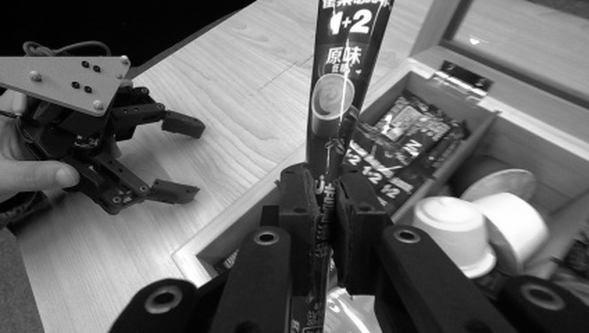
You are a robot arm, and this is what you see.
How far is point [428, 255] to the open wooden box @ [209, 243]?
approximately 5.9 in
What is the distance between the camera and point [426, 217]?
approximately 7.0 in
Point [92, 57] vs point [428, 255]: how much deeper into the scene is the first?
approximately 6.4 in
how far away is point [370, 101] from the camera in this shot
approximately 8.8 in
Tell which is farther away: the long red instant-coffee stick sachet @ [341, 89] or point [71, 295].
point [71, 295]
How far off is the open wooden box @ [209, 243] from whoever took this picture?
approximately 7.3 in
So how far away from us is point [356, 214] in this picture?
approximately 2.9 in
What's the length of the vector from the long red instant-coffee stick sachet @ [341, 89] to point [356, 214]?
approximately 1.3 in
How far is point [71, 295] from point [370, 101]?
approximately 11.7 in
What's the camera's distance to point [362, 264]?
approximately 3.0 in
